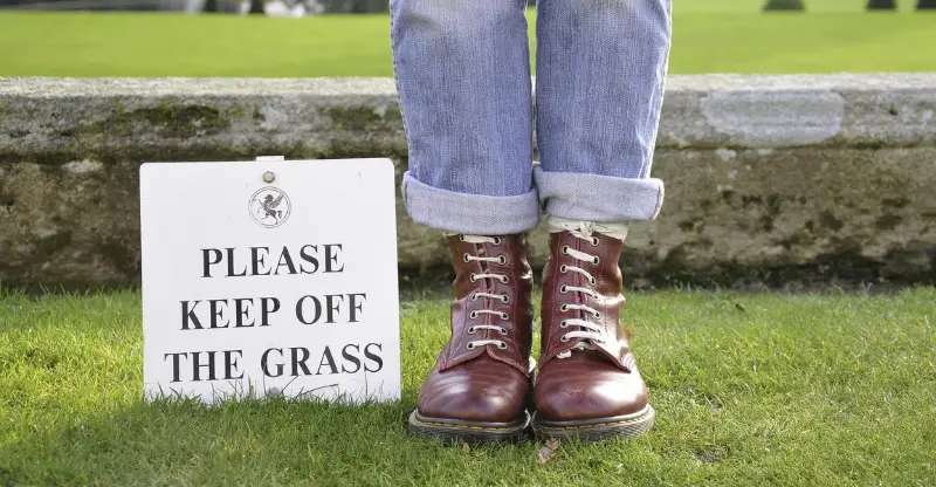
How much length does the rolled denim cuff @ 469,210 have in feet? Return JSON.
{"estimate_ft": 0.4}
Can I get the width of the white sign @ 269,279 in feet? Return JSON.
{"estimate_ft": 0.8}
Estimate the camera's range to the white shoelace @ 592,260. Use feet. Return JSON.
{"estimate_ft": 4.6}
